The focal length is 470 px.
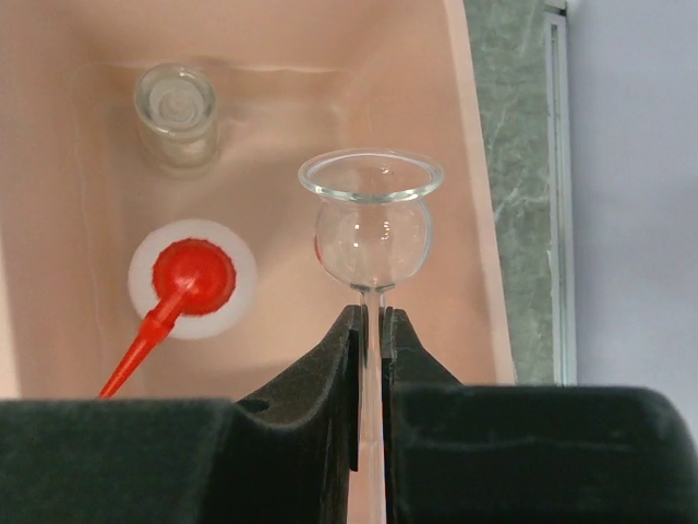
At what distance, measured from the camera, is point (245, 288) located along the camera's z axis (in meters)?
0.218

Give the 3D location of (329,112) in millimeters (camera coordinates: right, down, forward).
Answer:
(-14, -113, 360)

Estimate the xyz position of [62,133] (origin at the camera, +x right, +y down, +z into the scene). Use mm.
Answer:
(-137, -62, 240)

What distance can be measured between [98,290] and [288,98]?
0.590ft

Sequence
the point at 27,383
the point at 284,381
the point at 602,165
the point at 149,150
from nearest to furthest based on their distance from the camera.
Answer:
the point at 284,381
the point at 27,383
the point at 149,150
the point at 602,165

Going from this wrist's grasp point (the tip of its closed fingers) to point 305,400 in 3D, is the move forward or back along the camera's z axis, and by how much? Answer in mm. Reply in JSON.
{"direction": "back", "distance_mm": 71}

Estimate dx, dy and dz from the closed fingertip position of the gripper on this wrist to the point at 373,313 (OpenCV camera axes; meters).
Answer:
(-0.002, -0.003, -0.010)

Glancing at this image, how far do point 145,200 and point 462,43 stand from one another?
0.220 metres

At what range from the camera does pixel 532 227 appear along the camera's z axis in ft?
1.369

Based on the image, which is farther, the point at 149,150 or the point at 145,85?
the point at 149,150

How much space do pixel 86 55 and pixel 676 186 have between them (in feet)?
1.382

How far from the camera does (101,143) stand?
306mm

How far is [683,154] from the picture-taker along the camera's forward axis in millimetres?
355

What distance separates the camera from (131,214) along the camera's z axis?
317 mm

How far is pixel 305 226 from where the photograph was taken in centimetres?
35.1

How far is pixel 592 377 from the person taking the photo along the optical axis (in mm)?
441

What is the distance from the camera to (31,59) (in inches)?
8.19

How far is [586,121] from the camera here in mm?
456

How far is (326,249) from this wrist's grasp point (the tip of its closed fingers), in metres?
0.029

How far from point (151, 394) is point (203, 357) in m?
0.038

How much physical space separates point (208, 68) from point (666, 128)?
35.9 cm

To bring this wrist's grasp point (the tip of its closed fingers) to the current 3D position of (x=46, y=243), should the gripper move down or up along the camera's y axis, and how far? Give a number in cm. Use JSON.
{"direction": "up", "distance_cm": 2.5}

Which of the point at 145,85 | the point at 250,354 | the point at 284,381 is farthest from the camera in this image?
the point at 250,354

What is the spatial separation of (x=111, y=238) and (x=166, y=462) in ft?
1.002

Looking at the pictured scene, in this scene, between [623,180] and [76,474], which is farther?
[623,180]

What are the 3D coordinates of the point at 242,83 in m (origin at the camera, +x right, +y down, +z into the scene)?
(-0.071, -0.120, 0.326)
